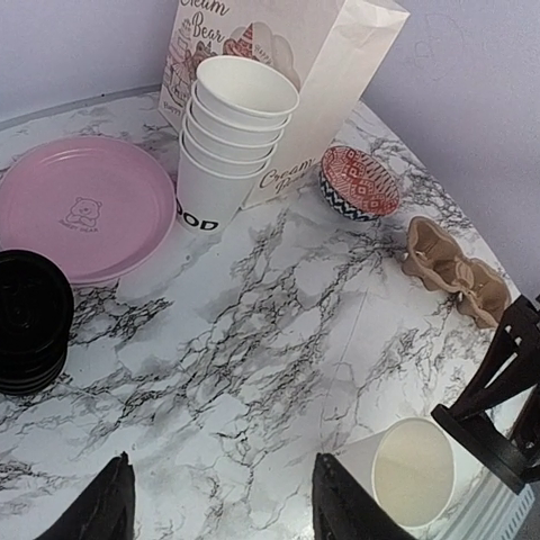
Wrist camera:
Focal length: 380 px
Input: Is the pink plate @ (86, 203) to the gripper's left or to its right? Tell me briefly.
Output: Measured against the claw, the pink plate @ (86, 203) lies left.
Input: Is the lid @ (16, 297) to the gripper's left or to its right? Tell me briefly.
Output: Measured against the claw, the lid @ (16, 297) lies left.
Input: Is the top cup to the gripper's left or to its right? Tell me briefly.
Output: Measured against the claw, the top cup lies right.
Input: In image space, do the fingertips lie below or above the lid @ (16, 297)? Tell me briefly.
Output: In the photo, the fingertips are below the lid @ (16, 297).
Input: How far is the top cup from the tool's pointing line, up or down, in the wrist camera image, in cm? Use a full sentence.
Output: According to the wrist camera, the top cup sits relative to the claw's center line at 11.1 cm up.
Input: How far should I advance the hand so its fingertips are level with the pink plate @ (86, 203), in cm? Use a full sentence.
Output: Projected onto the approach axis, the distance from the fingertips to the pink plate @ (86, 203) comes to 33.2 cm.
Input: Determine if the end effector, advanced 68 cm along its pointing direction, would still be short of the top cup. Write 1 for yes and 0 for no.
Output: 0
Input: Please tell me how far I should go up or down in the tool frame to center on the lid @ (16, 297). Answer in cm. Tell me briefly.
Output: You'd move 3.7 cm down.
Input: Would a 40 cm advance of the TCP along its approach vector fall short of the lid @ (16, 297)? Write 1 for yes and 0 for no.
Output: 0
